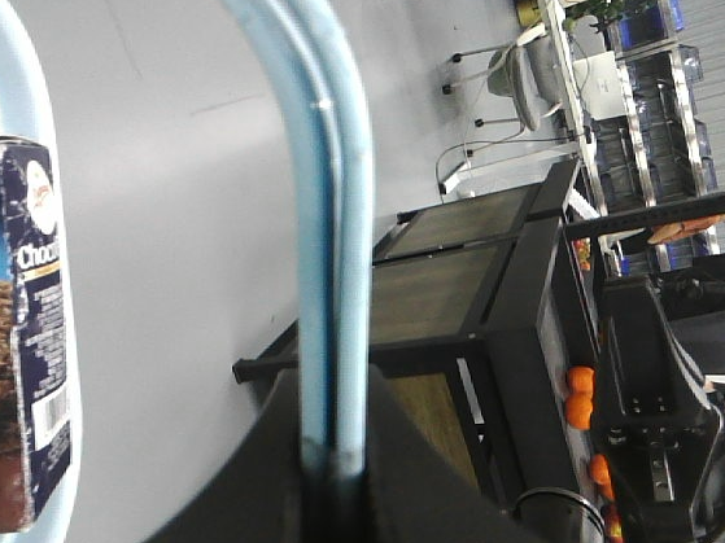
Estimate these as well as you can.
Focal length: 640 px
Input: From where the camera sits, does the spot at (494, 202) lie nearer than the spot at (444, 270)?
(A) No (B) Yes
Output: A
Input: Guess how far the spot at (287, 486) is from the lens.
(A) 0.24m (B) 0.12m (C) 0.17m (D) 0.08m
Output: D
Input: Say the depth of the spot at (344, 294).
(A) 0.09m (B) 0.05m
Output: A
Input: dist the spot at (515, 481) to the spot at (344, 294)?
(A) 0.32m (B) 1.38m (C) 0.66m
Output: B
